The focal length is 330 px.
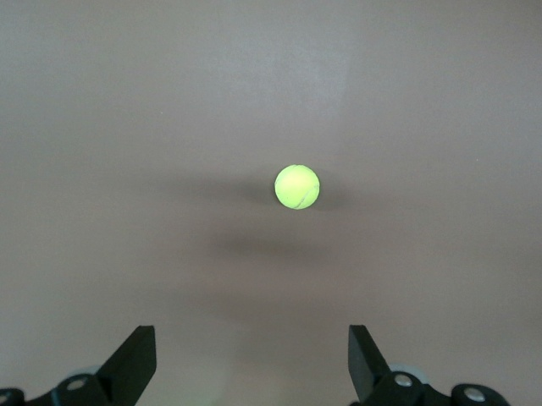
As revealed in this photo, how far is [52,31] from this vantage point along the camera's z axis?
466 mm

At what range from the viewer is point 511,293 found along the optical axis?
1.820 ft

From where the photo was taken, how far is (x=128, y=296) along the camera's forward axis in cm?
57.1

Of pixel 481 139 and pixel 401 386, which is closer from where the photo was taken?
pixel 401 386

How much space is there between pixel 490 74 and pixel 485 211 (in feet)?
0.675

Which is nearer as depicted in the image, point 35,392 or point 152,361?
point 152,361

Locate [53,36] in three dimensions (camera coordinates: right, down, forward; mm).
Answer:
(-316, -245, 468)

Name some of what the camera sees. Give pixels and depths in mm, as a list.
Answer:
- ball [297, 187]: 467 mm

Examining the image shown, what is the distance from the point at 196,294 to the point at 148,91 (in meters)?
0.338

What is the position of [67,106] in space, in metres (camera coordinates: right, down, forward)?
(-0.312, -0.151, 0.493)

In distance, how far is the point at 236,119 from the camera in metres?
0.494

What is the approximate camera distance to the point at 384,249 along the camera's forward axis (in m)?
0.541

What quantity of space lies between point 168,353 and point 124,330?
9.0cm

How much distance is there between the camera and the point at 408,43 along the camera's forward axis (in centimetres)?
46.2

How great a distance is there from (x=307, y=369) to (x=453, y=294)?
0.290 m

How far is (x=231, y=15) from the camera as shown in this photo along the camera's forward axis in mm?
457

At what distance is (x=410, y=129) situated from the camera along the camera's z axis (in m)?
0.492

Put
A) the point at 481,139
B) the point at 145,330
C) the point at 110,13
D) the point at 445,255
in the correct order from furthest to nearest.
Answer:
the point at 445,255
the point at 481,139
the point at 110,13
the point at 145,330
